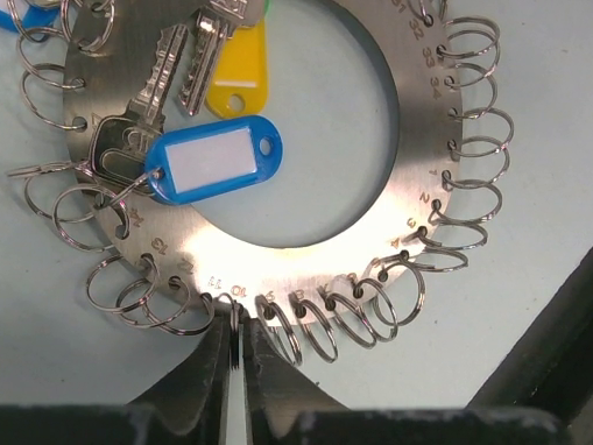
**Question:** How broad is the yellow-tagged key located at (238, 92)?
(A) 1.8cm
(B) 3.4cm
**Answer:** (A)

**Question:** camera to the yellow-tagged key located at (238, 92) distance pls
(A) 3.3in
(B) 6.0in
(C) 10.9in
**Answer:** (B)

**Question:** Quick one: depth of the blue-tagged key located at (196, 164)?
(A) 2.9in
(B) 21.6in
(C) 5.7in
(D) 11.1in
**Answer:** (C)

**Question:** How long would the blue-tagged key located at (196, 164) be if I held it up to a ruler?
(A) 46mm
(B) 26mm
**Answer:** (A)

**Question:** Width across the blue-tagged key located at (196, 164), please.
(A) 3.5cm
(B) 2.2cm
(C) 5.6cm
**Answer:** (B)

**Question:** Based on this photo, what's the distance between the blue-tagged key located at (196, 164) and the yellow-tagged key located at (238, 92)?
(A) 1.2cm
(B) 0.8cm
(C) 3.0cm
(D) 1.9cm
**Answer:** (C)

